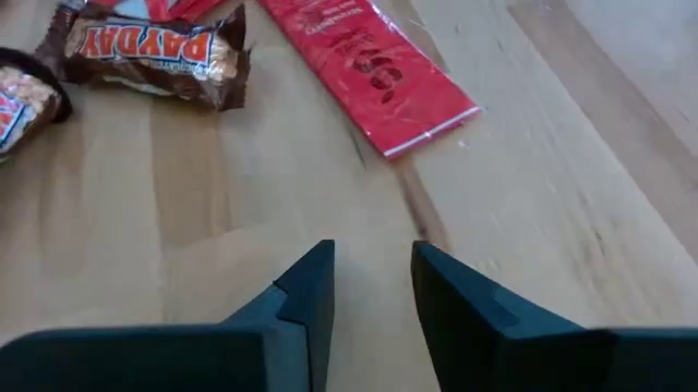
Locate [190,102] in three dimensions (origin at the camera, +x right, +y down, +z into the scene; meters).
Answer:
(-0.068, -0.040, 0.152)

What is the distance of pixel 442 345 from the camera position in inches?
3.23

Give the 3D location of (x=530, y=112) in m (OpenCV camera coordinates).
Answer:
(0.077, -0.035, 0.147)

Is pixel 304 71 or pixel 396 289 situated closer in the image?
pixel 396 289

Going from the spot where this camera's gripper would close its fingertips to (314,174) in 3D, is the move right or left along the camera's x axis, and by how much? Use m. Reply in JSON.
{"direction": "left", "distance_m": 0.023}

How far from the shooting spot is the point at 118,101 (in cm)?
15.3

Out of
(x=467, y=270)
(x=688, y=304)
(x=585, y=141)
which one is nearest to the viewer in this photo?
(x=467, y=270)

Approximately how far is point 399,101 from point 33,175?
0.148 m

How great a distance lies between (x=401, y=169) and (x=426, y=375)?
7.1cm

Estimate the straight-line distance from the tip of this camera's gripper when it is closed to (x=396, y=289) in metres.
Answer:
0.015

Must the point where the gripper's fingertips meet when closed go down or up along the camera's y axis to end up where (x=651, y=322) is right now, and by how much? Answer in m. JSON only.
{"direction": "down", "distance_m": 0.022}

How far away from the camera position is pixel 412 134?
140mm

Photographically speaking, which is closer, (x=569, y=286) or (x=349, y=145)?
(x=569, y=286)

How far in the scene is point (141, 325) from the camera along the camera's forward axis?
11.2 cm

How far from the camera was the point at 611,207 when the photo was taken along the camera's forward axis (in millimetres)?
128

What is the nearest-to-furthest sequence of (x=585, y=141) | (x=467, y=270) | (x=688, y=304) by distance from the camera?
(x=467, y=270) < (x=688, y=304) < (x=585, y=141)

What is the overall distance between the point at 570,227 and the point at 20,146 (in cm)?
20.6

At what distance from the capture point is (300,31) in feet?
0.548

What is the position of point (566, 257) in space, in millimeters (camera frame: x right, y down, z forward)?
(75, 21, 120)

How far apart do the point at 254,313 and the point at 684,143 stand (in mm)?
174

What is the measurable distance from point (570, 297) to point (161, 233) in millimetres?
141

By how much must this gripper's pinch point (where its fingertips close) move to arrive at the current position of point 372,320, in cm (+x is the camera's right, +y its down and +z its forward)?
(-0.2, 2.1, 0.3)

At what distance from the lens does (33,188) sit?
0.135 m

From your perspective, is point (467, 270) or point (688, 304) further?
point (688, 304)

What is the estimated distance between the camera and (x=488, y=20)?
0.566 ft

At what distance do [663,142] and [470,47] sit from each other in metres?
0.087

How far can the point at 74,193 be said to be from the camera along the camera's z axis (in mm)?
134
